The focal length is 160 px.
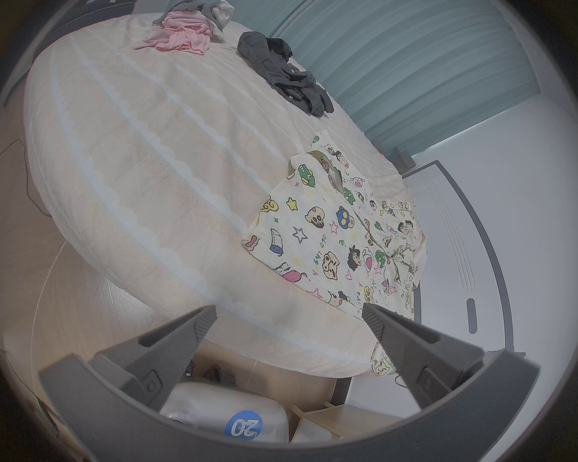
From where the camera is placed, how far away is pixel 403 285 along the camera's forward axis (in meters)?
0.435

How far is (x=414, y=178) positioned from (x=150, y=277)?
1620 mm

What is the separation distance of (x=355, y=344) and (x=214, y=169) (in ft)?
1.179

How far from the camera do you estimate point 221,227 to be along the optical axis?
0.159 meters

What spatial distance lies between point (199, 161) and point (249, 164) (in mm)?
73

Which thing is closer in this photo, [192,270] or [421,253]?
[192,270]

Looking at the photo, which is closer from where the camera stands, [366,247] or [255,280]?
[255,280]

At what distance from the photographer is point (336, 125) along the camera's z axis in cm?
60.5

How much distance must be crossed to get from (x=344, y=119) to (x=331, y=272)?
97.3 centimetres

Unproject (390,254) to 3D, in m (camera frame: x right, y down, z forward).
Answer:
(0.330, 0.074, 0.444)

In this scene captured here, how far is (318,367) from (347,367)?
7.5 centimetres

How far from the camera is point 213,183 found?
167mm

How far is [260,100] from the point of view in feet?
0.945

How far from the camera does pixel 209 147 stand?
177mm

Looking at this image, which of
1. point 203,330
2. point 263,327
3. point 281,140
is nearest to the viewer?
point 203,330

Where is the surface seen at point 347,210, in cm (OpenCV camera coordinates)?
(12.8, -4.5, 32.1)

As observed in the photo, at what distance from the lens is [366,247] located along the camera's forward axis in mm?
355

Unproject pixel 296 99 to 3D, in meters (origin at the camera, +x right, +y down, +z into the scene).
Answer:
(0.026, -0.408, 0.392)

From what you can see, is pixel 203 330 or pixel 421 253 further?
pixel 421 253

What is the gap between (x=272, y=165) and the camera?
0.797 ft

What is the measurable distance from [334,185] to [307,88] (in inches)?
14.51

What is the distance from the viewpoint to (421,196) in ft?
3.016

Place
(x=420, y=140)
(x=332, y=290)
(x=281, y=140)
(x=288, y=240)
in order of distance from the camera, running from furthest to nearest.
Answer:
(x=420, y=140) > (x=281, y=140) > (x=332, y=290) > (x=288, y=240)
